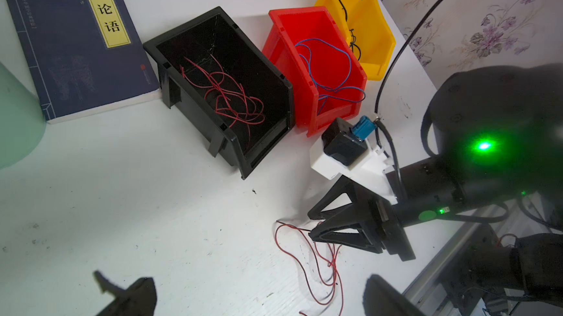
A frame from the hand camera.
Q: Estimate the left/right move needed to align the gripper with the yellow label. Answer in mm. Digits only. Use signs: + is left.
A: 203
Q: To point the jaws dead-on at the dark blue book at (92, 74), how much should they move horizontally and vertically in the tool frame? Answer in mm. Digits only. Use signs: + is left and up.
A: 214, 57
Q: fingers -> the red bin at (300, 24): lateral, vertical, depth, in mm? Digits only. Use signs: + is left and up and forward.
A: -67, 117, 365
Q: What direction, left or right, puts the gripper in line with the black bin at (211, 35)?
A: left
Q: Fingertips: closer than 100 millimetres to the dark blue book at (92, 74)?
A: no
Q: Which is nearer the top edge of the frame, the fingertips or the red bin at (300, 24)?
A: the red bin at (300, 24)
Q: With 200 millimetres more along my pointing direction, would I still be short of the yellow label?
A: yes
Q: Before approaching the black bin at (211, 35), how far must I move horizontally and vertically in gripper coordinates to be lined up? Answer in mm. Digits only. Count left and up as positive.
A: 70, 100
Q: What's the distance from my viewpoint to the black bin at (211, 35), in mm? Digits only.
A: 311
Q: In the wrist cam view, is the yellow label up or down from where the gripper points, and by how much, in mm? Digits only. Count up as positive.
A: 103
